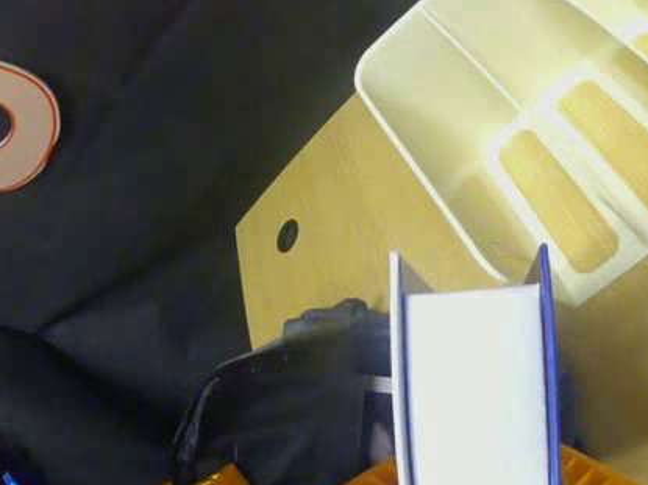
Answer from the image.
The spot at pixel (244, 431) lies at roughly 0.251 m from the camera.
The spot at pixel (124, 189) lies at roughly 0.755 m from the camera.
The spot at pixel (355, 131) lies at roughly 0.707 m from the camera.
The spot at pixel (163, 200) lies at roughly 0.804 m from the camera.
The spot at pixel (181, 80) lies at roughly 0.625 m from the camera.
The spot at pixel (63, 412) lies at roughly 0.806 m from the camera.
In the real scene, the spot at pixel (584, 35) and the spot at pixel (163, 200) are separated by 0.672 m, point to point.
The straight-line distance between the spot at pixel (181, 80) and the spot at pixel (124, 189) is 0.232 m.
